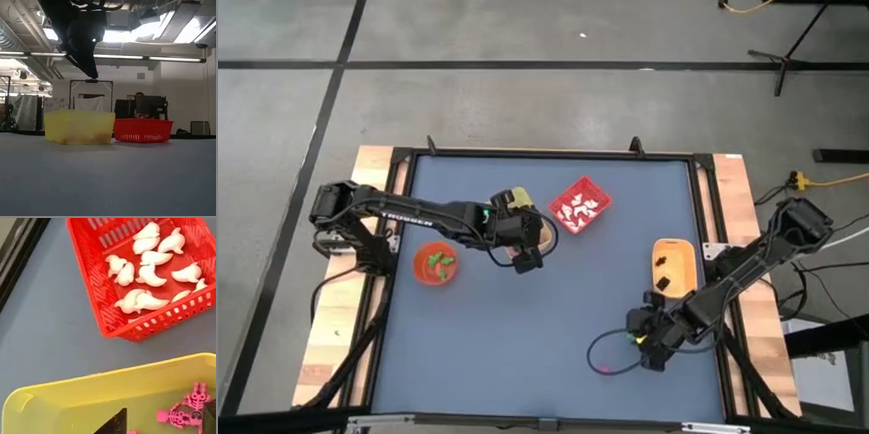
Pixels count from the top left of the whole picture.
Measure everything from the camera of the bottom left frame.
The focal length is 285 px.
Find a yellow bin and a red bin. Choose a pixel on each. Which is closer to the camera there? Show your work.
Yellow bin: pixel (59, 413), depth ≈ 28.4 cm
Red bin: pixel (186, 303), depth ≈ 23.3 cm
Compare the depths: 23.3 < 28.4
Closer to the camera: red bin
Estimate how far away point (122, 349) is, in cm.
28.8
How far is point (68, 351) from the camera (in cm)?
31.0
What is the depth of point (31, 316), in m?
0.341
